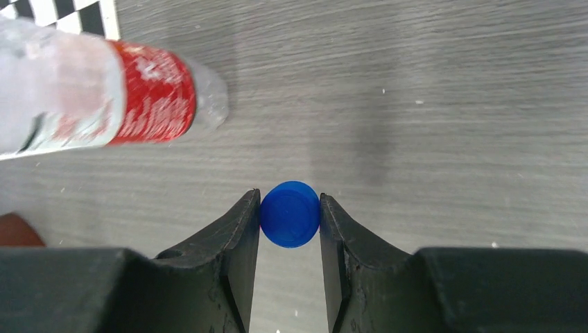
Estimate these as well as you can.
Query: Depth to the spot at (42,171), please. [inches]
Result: Approximately 14.4 in
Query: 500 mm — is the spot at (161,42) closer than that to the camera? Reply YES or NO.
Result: YES
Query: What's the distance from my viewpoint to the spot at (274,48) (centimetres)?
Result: Approximately 20.6 cm
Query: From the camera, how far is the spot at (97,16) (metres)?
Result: Approximately 0.279 m
